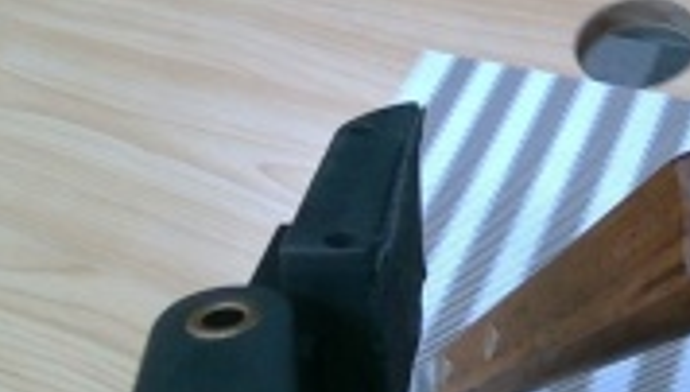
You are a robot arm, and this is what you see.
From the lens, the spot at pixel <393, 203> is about 82 mm away.
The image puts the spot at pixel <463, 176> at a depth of 309 mm.
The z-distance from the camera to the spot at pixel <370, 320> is 75 mm.
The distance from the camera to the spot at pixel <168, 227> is 348 mm.
